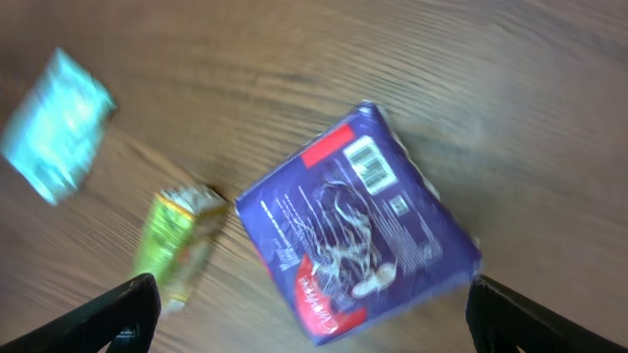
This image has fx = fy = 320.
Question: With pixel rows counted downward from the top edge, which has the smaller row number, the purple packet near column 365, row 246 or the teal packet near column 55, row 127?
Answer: the teal packet

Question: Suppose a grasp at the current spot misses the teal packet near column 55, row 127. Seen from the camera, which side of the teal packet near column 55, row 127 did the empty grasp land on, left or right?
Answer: right

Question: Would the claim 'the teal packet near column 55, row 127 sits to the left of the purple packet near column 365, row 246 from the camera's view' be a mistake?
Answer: no

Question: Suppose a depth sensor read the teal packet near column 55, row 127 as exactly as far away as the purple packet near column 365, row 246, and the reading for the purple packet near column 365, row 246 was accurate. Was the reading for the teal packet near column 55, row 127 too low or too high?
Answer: too low

